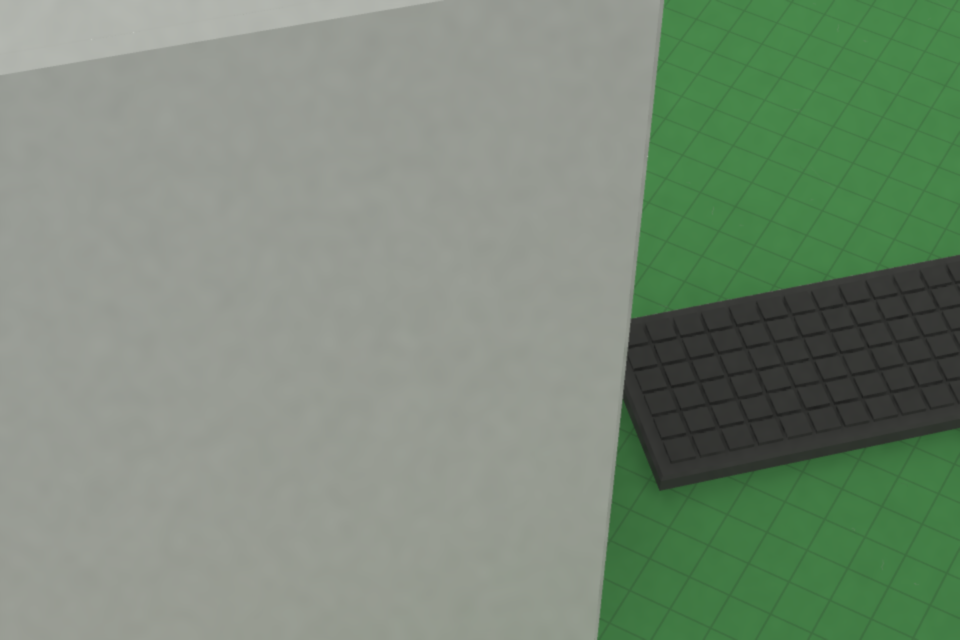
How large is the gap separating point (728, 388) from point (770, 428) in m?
0.040

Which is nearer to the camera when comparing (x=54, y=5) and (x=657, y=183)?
(x=54, y=5)

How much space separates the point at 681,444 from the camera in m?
1.435

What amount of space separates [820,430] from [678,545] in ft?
0.394

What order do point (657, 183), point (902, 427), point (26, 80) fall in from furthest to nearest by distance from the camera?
point (657, 183), point (902, 427), point (26, 80)

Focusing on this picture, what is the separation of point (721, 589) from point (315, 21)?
27.12 inches

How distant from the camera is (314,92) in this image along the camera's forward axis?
2.632 feet

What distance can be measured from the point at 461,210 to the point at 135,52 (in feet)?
0.504

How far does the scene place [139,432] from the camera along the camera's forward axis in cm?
91.2

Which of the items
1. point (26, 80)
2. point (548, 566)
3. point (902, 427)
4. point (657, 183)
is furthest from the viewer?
point (657, 183)

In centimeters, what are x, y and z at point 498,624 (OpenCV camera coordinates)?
(0.9, 14.2, 108.6)

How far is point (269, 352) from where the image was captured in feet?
2.945

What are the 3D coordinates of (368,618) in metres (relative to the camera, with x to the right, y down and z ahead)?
(-0.050, 0.135, 1.053)

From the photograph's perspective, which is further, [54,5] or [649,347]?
[649,347]

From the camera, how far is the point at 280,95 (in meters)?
0.799

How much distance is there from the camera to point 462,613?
1071 millimetres

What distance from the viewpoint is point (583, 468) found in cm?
101.1

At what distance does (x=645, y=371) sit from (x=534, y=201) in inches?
23.96

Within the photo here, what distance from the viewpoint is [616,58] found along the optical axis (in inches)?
32.68

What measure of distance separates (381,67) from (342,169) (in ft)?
0.159

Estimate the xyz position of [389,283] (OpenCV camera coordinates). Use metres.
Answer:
(-0.034, -0.014, 0.887)

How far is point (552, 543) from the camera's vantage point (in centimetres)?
104.8
